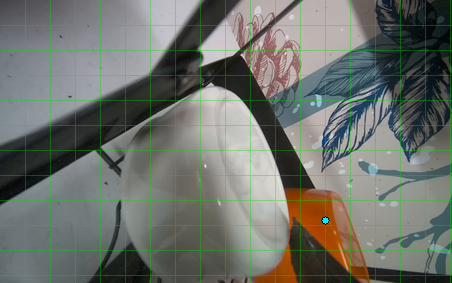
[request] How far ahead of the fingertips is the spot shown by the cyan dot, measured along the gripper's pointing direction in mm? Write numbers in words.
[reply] Twenty-seven millimetres.
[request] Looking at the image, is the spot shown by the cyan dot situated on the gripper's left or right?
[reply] Right.
